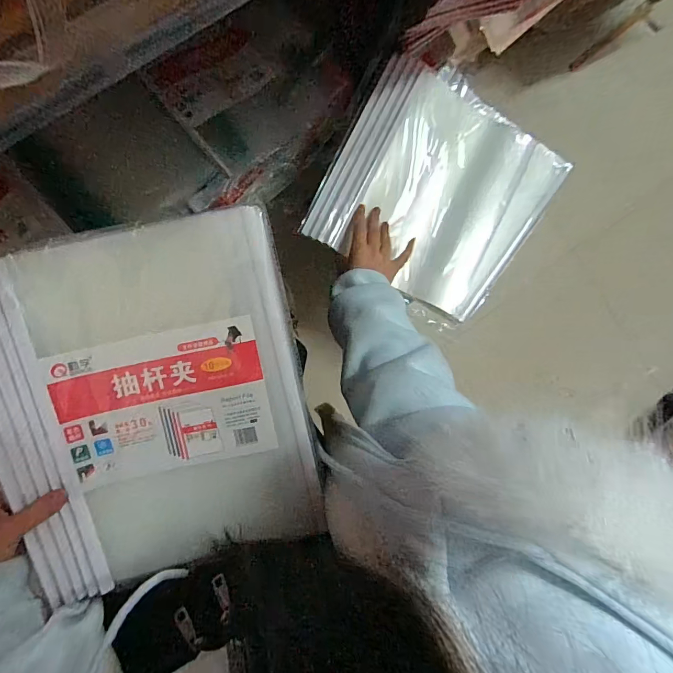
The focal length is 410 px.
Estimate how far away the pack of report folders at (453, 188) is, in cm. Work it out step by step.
Edges: (450, 69), (339, 251)
Real size ≈ 31.9 cm
Apparent size = √((450 - 339)² + (251 - 69)²) = 213 px
Distance from the camera = focal length × real size / apparent size = 410 × 31.9 / 213 = 61.4 cm
